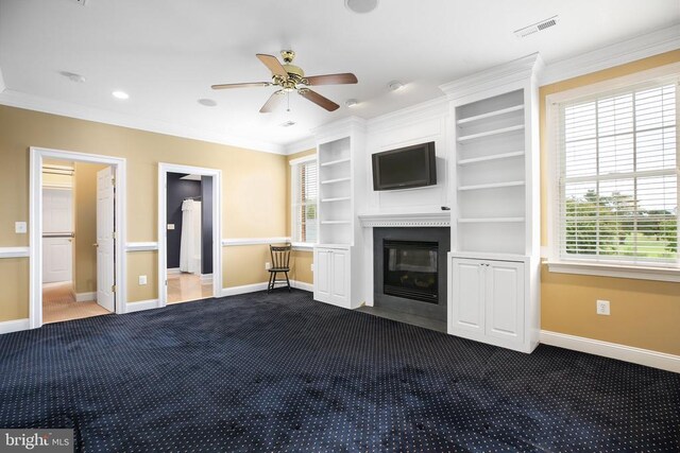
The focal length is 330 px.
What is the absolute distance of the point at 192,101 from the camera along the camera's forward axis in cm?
409

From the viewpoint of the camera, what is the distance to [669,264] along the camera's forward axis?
2.73m

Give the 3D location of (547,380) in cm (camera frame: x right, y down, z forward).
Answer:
(161, 119, 256)

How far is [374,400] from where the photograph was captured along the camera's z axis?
2268 mm

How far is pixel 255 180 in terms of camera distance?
19.8 ft

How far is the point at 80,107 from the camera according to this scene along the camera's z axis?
4191mm

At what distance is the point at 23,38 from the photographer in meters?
2.71

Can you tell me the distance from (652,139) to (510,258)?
4.92 feet

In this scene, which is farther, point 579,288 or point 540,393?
point 579,288

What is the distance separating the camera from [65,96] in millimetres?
3893

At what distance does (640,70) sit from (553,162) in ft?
3.13

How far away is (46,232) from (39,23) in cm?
644

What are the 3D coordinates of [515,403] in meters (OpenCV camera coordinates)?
(1.18, 1.19, 2.22)

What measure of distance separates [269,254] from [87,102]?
3465 mm

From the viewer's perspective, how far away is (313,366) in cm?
286

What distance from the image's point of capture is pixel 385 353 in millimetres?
3117

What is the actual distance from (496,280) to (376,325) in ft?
4.86

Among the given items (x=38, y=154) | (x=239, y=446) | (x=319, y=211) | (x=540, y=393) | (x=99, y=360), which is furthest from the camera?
(x=319, y=211)

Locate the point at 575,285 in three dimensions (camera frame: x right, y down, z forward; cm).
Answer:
(222, 56, 312)

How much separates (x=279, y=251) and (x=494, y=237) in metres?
3.88

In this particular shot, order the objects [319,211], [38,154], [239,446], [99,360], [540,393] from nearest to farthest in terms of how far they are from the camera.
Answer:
[239,446], [540,393], [99,360], [38,154], [319,211]

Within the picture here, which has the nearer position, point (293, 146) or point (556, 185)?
point (556, 185)

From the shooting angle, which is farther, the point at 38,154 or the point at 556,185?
the point at 38,154
